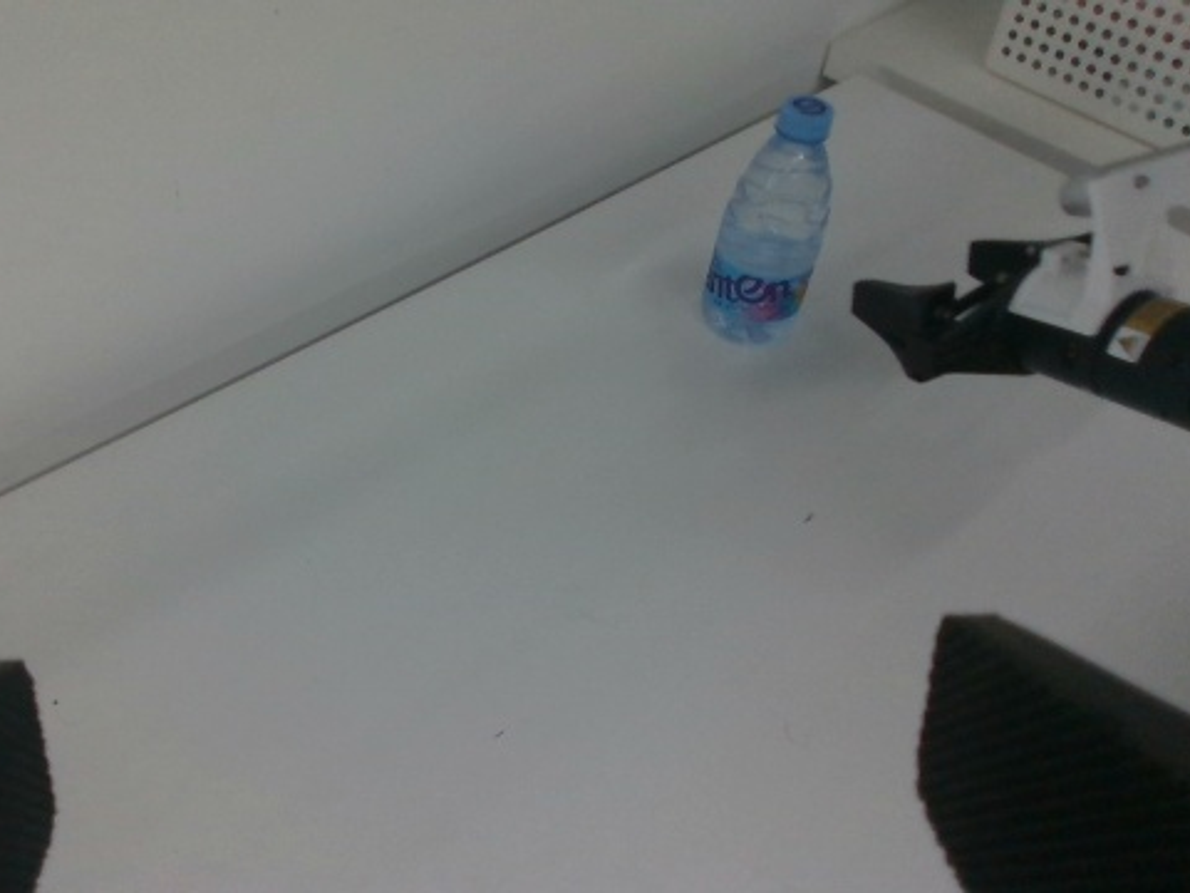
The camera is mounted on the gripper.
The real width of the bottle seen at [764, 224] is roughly 6.3 cm.
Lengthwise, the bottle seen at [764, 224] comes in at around 15.5 cm.
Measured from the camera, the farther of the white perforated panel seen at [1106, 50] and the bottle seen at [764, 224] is the white perforated panel.
